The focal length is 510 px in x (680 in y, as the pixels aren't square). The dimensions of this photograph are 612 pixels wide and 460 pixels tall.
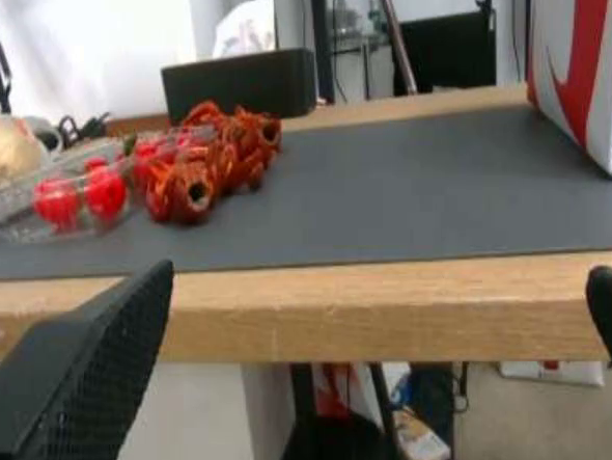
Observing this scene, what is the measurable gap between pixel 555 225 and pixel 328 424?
1.221m

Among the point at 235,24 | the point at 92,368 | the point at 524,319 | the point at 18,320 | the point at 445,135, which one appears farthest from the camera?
the point at 235,24

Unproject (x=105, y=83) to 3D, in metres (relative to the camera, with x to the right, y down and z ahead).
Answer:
(-0.386, -0.212, 1.003)

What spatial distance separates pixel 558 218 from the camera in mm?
242

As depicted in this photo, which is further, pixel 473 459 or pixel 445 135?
pixel 473 459

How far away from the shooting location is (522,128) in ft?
1.478

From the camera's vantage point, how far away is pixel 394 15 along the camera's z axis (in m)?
2.699

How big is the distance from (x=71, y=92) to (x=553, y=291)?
1.039 meters

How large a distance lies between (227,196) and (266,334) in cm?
19.1

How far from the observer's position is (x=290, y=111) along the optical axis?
79.8cm

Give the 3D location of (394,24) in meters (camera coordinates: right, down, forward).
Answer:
(0.479, -0.826, 2.705)

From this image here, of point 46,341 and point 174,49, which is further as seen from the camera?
point 174,49

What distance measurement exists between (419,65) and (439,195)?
2.687 meters

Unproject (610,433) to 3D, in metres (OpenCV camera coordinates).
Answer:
(0.824, 0.412, 1.297)

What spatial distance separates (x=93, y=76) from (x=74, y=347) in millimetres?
1019

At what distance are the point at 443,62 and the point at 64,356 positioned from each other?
2873 mm

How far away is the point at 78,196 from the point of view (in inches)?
13.93

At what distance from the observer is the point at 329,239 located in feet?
0.892

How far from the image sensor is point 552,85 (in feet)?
1.276

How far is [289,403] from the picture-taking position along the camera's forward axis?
135.4 centimetres

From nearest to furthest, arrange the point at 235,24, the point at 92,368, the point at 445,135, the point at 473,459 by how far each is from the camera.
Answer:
the point at 92,368
the point at 445,135
the point at 235,24
the point at 473,459

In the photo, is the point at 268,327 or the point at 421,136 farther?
the point at 421,136

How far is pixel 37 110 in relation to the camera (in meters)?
1.060
